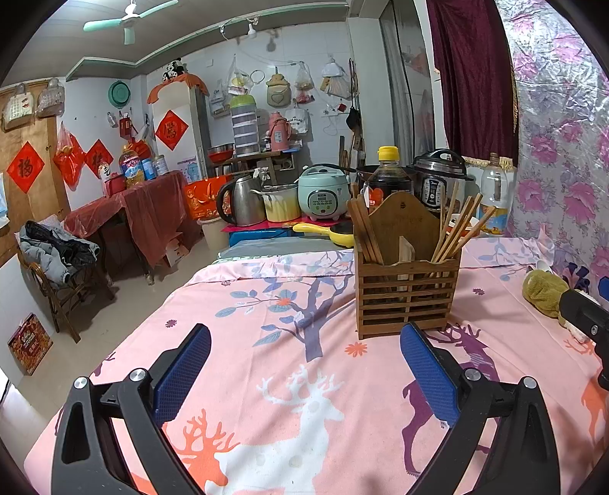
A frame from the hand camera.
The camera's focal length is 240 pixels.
distance from camera to the pink deer-print cloth located at x=267, y=343? [cm] Round it. Don't use digits. -> Thirty-two centimetres
what depth is the point at x=222, y=238 at
[cm] Round it. Don't use digits. -> One hundred ninety-six centimetres
nearer the camera? the point at x=390, y=110 or the point at x=286, y=361 -> The point at x=286, y=361
